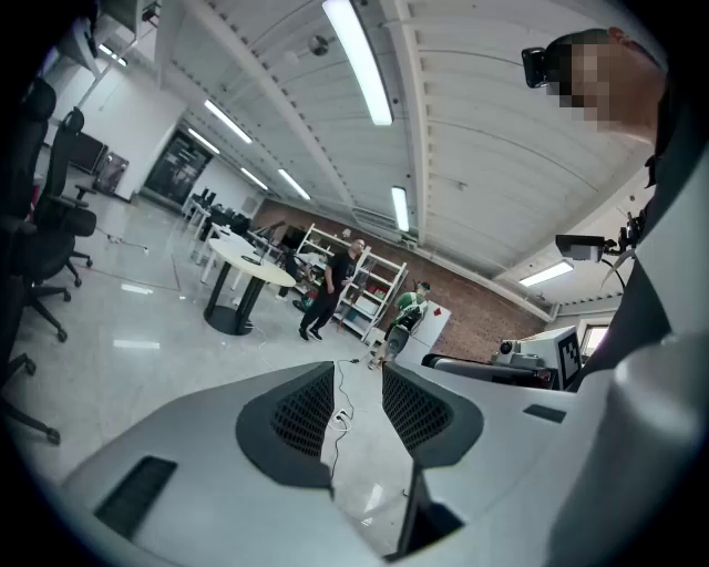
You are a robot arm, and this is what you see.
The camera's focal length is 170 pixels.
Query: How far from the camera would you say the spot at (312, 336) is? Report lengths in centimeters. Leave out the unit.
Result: 253.7
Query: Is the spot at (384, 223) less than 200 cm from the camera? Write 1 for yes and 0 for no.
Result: 0
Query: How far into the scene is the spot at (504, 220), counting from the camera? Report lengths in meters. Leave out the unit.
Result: 1.853
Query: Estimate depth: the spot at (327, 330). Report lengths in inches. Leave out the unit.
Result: 123.5
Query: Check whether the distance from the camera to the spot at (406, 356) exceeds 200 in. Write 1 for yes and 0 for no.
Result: 0
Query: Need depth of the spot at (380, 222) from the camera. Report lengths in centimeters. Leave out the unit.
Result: 389.1
